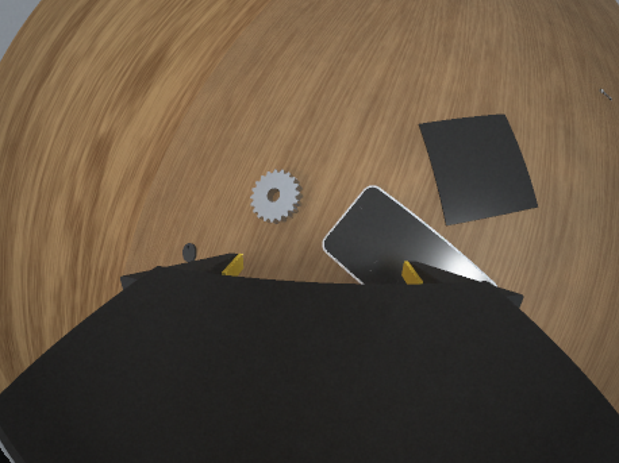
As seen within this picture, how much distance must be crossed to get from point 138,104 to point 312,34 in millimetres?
346

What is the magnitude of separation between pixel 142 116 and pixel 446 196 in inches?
20.27

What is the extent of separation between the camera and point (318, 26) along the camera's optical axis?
24.5 centimetres

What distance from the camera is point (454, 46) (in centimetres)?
18.1

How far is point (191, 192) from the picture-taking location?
265 mm

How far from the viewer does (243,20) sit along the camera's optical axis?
42.2 centimetres

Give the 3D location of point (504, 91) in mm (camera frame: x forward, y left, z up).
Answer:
(159, -200, 142)

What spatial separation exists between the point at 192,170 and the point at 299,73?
0.573ft

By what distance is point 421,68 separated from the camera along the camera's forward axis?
0.19 meters

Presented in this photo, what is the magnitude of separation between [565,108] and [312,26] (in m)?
0.34

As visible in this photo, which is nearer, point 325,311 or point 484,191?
point 325,311

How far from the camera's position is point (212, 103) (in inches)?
11.04

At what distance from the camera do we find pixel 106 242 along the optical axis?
1.262 ft

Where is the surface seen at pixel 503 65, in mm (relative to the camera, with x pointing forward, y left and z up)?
(160, -215, 183)

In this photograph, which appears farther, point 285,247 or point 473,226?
point 285,247

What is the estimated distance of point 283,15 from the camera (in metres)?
0.27
